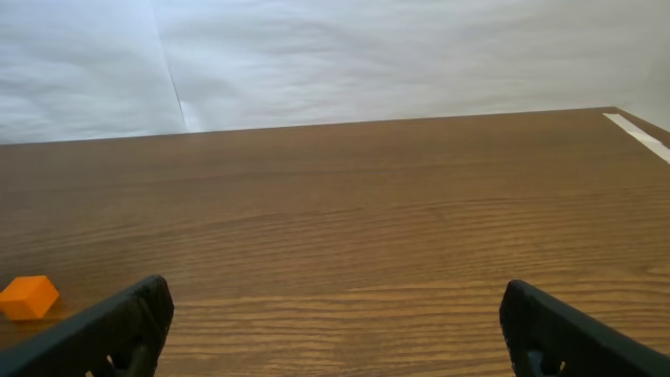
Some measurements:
remaining TCP advance to the orange cube at pixel 28,296:
13.5 cm.
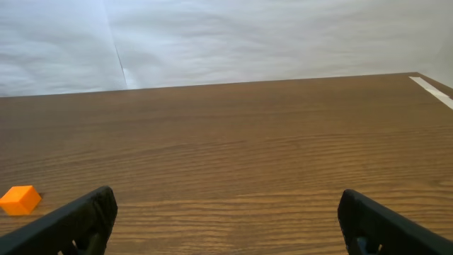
remaining TCP advance to the orange cube at pixel 19,201:
13.3 cm.
